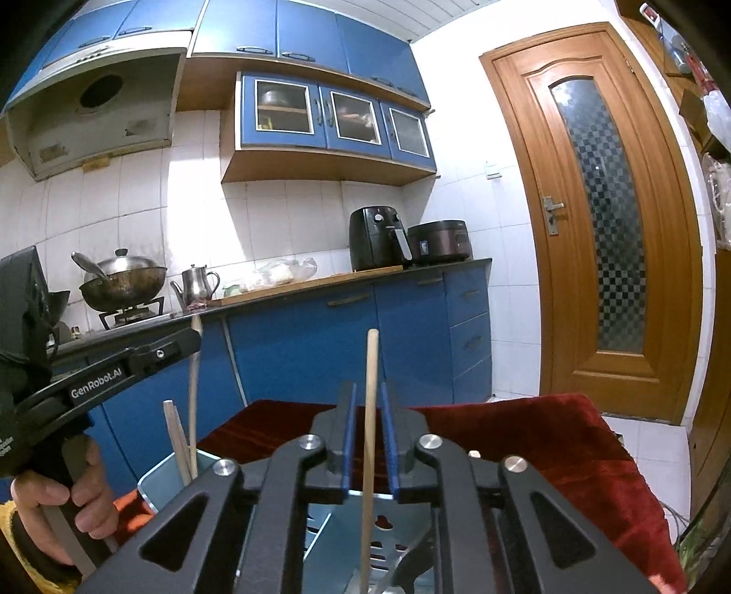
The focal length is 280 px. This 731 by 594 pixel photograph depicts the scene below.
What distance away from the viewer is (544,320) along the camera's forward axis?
114.9 cm

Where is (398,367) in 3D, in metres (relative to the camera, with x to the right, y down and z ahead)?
(0.111, 0.177, 0.971)

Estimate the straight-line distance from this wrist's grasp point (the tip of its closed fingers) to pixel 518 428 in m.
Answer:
0.261

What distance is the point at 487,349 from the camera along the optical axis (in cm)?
139.1

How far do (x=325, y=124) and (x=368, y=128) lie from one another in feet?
0.785

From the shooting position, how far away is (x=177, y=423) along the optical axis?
0.160 m

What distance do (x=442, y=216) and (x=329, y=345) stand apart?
42.59 inches

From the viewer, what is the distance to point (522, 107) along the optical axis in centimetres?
90.8

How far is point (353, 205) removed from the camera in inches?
56.09

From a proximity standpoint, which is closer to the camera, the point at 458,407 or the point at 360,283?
the point at 458,407

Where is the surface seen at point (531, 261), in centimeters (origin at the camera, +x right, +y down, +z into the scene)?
(78.2, -26.5, 114.6)

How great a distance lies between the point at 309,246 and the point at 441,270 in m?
0.621

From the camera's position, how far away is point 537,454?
0.229 m

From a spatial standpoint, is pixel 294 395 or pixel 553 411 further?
pixel 294 395

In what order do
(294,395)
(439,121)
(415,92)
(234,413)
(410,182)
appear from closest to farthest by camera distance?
(234,413) < (294,395) < (415,92) < (439,121) < (410,182)

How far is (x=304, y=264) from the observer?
1.022m

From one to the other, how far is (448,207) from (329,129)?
782 millimetres

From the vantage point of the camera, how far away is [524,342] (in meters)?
1.263

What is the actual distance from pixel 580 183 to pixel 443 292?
2.709 ft

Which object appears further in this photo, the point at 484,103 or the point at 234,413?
the point at 484,103

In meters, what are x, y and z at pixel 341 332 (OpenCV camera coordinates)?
(-0.072, 0.046, 0.821)

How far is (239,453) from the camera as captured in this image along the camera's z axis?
32.7 centimetres

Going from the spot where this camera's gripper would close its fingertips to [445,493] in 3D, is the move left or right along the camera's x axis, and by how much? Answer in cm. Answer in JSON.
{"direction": "right", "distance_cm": 1.8}

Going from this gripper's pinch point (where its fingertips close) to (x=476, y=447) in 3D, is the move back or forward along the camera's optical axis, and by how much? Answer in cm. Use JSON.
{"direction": "forward", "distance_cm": 14.8}

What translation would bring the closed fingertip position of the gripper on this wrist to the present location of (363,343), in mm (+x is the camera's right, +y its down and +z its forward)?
(-10, 45, 742)

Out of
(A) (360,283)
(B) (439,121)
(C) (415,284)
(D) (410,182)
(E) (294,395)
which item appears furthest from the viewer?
(D) (410,182)

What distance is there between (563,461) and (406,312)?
0.805 m
